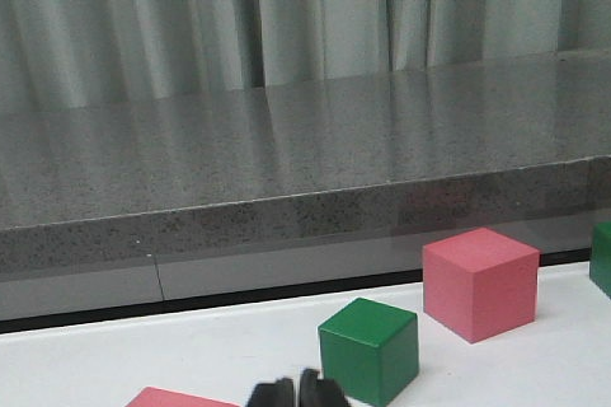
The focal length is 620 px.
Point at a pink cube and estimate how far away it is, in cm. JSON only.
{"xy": [480, 282], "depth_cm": 44.4}
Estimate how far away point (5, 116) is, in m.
1.087
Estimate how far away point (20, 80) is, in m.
1.096
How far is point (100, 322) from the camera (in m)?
0.554
